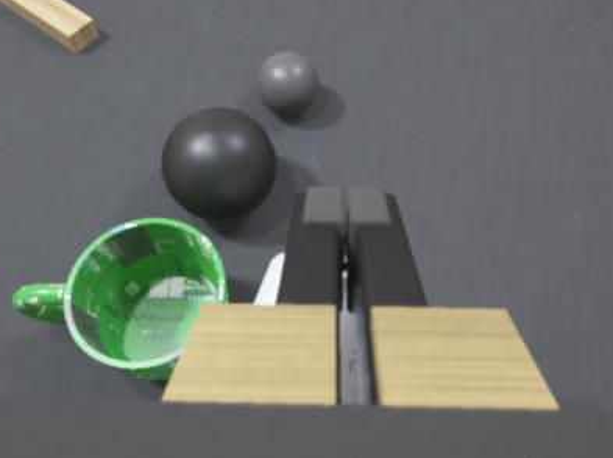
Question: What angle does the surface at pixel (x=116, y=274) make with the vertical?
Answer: 6 degrees

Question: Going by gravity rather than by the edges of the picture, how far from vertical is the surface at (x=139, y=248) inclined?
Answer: 4 degrees

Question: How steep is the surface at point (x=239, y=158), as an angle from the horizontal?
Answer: 35 degrees

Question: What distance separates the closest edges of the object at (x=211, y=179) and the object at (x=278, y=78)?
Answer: 2.9 centimeters

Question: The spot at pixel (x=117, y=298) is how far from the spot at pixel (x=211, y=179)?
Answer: 8.4 centimeters

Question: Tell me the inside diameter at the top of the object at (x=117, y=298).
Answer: 6.7 centimeters

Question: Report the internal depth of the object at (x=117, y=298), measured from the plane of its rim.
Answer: 6.0 centimeters

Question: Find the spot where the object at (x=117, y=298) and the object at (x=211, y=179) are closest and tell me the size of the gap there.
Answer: 2.1 centimeters

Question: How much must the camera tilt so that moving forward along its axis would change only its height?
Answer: 25 degrees

